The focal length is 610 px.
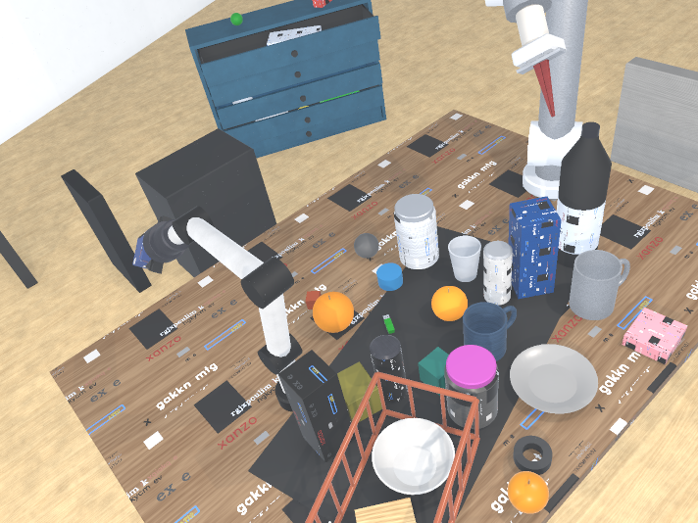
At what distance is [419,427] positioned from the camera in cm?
101.7

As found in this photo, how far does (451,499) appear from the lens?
86.4 cm

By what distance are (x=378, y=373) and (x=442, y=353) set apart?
6.13 inches

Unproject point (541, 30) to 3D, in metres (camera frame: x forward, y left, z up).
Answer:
(1.031, -0.327, 0.392)

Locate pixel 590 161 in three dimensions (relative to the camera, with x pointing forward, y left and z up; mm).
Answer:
(1089, -435, 181)

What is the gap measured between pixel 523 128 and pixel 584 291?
70.44 inches

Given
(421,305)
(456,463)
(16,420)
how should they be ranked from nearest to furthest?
(456,463) → (421,305) → (16,420)

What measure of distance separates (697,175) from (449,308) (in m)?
1.56

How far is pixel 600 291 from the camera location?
1097 millimetres

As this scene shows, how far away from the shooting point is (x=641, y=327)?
1088mm

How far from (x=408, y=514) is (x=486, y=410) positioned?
8.23 inches

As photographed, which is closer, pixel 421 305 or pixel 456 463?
pixel 456 463

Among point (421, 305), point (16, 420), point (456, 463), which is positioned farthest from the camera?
point (16, 420)

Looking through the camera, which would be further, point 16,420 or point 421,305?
point 16,420

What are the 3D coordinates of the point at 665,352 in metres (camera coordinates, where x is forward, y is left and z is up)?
(1.044, -0.546, -0.157)

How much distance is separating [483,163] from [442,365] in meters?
0.69

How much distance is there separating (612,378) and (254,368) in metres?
0.66

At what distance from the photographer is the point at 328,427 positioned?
979 millimetres

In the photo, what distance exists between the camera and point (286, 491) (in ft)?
3.28

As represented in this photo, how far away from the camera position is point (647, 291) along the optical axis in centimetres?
118.2

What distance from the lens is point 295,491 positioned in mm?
998

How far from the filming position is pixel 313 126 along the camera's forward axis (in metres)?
2.88
